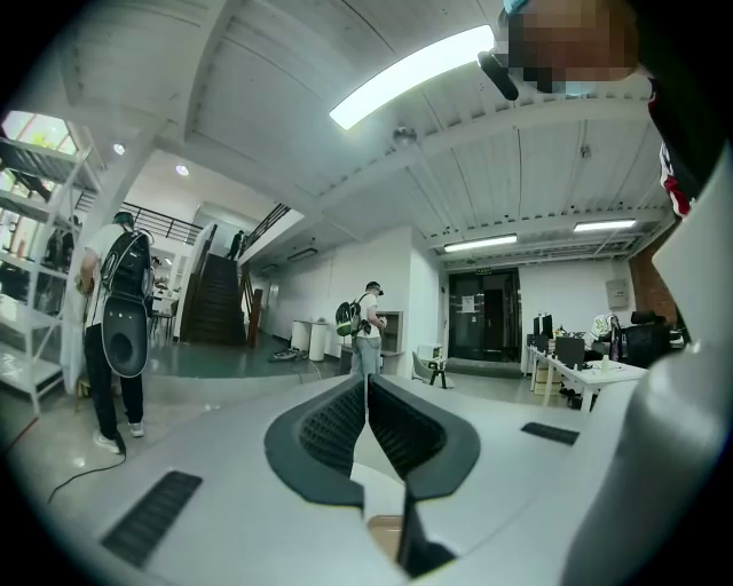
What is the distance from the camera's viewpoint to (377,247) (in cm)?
349.0

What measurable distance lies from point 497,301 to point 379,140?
16.324 ft

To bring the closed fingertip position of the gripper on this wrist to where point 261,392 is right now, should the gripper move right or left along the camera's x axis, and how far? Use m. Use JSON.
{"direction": "left", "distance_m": 1.399}

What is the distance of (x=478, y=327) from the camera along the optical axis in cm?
447.8

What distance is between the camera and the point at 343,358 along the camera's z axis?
2.84 m

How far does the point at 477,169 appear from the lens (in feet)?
5.70

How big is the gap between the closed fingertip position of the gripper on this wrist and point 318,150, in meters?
2.49

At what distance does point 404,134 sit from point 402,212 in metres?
1.78

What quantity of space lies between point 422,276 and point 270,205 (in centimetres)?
608.9

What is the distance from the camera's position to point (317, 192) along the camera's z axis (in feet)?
8.23

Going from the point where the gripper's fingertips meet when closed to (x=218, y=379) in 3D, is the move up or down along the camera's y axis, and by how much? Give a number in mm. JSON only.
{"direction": "down", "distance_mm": 976}

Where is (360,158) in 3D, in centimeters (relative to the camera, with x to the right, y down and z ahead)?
(-8.5, -168.2, 184.4)

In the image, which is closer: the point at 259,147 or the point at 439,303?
the point at 259,147

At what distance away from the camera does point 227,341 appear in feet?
11.40

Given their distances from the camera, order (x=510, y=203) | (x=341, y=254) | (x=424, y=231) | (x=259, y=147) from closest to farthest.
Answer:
(x=259, y=147) → (x=510, y=203) → (x=424, y=231) → (x=341, y=254)

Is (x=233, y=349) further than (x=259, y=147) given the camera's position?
Yes

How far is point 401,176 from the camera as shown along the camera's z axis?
209.1 cm

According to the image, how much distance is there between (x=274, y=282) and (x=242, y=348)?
3957 mm

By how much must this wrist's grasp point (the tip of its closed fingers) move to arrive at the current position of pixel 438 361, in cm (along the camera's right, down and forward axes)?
(118.4, 109.8, 256.2)

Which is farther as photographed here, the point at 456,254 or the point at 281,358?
the point at 456,254

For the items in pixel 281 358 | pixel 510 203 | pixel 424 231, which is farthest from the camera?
pixel 424 231

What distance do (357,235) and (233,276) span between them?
5.22 meters

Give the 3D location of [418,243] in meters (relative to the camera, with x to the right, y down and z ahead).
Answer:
(1.036, -0.997, 3.323)

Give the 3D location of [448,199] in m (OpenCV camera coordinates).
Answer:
(1.289, -1.478, 2.401)

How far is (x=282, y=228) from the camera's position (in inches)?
134.31

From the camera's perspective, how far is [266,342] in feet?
14.58

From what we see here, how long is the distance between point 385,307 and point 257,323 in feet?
10.07
